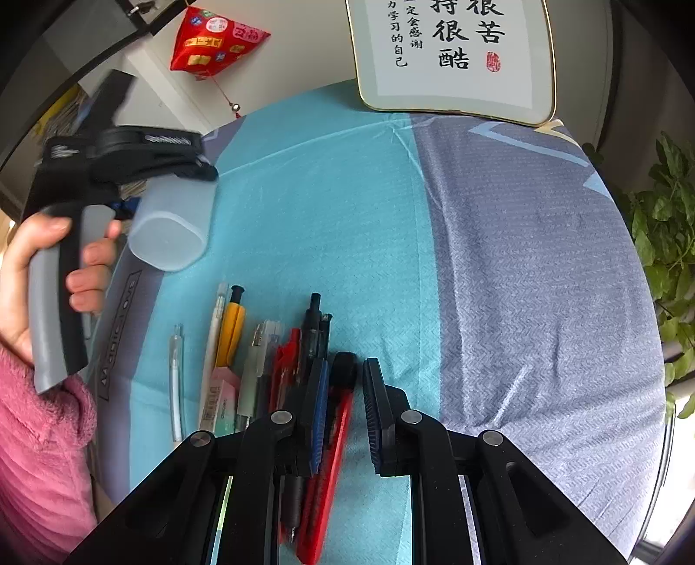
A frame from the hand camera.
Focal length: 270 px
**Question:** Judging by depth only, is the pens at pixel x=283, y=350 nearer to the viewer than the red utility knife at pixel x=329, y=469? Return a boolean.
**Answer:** False

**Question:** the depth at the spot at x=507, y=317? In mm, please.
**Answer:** 116 mm.

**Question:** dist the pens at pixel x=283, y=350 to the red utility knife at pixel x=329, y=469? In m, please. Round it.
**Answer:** 0.07 m.

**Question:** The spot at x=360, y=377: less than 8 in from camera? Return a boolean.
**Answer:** True

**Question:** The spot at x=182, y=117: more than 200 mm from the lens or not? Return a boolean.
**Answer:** True

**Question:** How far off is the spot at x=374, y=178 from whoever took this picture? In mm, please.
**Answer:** 184 mm.

